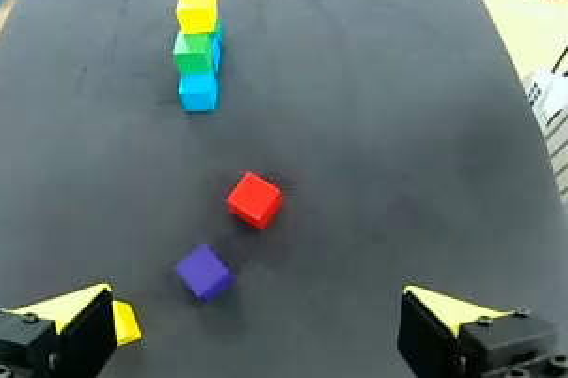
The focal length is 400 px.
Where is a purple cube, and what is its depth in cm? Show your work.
Location: (202, 269)
Edge pixels: (188, 254), (219, 292)
Apparent span = sqrt((219 - 188)^2 + (292 - 254)^2) = 49 px
Real span ≈ 3.6 cm
Depth = focal length * real span / apparent span = 400 * 3.6 / 49 = 29.4 cm
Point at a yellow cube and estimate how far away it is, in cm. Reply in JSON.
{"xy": [196, 12], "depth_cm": 33.1}
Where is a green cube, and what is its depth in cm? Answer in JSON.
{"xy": [192, 49], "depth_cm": 34.2}
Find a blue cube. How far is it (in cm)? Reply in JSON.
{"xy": [196, 87], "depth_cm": 35.9}
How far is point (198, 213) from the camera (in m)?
0.333
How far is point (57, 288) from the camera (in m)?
0.306
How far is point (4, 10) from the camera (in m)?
1.770
